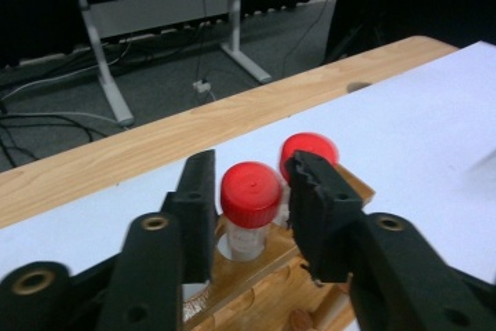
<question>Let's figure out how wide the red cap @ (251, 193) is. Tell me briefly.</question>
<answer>Close to 1.7 cm.</answer>
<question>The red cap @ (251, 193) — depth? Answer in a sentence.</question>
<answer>I'd estimate 8.4 cm.</answer>
